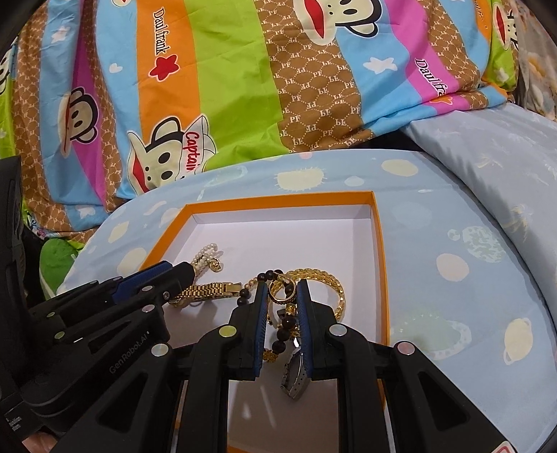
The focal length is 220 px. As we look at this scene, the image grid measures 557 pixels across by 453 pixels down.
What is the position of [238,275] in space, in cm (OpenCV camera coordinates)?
(-3.5, 4.2, 19.0)

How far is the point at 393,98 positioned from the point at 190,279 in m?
0.409

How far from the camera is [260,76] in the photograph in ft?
1.118

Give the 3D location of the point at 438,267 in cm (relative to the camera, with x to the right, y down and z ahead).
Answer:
(12.8, 3.1, 14.2)

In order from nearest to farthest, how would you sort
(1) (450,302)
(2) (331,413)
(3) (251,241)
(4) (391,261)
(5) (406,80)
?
(2) (331,413) < (1) (450,302) < (4) (391,261) < (3) (251,241) < (5) (406,80)

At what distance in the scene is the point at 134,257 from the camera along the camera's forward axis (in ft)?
0.820

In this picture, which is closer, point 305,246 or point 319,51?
point 305,246

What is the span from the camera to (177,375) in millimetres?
60

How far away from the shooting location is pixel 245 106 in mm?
356

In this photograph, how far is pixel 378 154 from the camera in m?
0.298

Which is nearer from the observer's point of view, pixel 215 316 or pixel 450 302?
pixel 450 302

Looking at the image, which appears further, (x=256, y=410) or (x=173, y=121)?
(x=173, y=121)

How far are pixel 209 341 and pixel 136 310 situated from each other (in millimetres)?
42

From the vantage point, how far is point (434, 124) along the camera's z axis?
0.868 ft

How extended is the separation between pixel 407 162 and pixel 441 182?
6.5 cm

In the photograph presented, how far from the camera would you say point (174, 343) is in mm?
150

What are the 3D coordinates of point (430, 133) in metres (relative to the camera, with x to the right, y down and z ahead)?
(0.220, -0.138, 0.249)

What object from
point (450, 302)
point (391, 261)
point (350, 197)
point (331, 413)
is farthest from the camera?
point (350, 197)

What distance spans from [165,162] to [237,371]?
1.411 ft

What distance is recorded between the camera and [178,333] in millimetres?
158

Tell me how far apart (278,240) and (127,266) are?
204mm

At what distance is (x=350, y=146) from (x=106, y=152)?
60.4 cm

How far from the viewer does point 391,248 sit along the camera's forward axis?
6.71 inches
